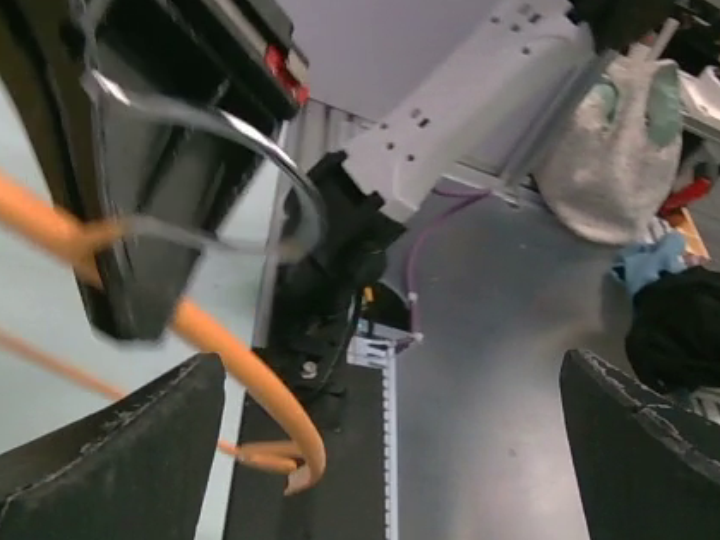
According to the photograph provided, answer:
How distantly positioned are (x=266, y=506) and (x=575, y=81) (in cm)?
58.3

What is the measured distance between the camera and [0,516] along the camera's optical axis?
0.068 meters

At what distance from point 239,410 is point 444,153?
0.252m

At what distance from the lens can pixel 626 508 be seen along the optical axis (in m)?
0.105

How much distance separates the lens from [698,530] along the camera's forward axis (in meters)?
0.079

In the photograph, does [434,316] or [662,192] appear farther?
[662,192]

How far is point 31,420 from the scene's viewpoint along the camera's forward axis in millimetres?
461

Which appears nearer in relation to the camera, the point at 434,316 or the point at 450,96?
the point at 450,96

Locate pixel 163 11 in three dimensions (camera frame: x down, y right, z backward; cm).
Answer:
(-7.2, -5.4, -19.1)

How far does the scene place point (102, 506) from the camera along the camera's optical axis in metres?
0.090

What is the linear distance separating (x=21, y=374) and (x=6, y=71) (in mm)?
341

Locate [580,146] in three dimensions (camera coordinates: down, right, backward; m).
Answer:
(-0.153, 0.275, -0.822)

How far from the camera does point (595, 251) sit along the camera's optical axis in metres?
0.869

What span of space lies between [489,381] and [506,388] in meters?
0.020

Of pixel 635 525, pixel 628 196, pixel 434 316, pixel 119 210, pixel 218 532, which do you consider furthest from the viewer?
pixel 628 196

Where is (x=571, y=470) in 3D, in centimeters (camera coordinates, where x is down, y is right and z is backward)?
(18.8, 19.8, -61.0)

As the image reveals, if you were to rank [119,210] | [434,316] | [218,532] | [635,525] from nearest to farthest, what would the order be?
[635,525] → [119,210] → [218,532] → [434,316]

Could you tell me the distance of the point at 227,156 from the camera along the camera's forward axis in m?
0.216

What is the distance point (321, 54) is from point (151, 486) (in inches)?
28.88

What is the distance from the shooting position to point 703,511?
7.8 cm

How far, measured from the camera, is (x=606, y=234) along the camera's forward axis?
87.5 centimetres

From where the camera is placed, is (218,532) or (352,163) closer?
(218,532)

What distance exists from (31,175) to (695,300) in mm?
670
